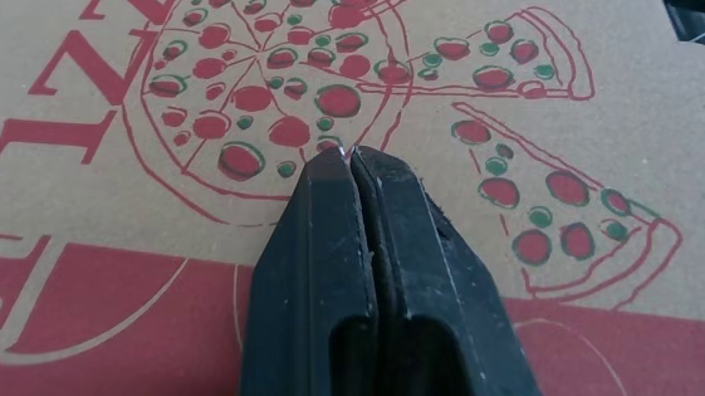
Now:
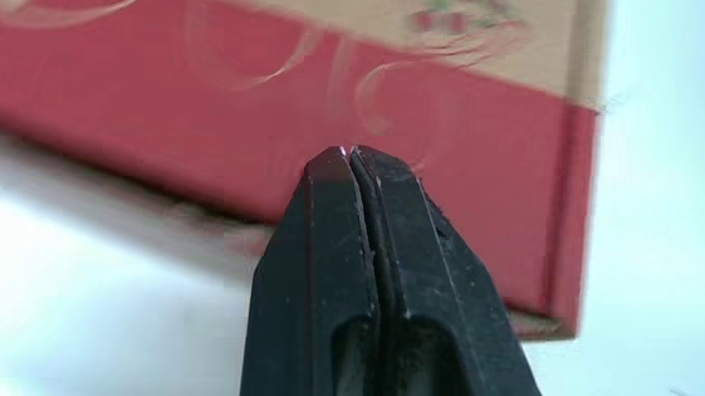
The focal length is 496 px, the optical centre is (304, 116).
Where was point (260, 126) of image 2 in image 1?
out of view
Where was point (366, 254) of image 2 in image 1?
on the gripper
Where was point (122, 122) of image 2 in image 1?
out of view
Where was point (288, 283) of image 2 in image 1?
on the gripper
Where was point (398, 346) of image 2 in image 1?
on the gripper
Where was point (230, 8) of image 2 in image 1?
hidden
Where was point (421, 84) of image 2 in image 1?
hidden
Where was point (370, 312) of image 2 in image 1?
on the gripper
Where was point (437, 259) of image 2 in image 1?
on the gripper
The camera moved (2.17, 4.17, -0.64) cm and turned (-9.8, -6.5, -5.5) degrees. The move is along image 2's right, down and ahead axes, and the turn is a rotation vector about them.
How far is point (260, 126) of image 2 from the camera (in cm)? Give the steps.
Same point in image 1: out of view, so can't triangulate
Estimated depth ≈ 10.6 cm
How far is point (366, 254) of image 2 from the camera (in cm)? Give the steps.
Same point in image 1: it moves with the camera, so can't triangulate
Estimated depth ≈ 6.5 cm
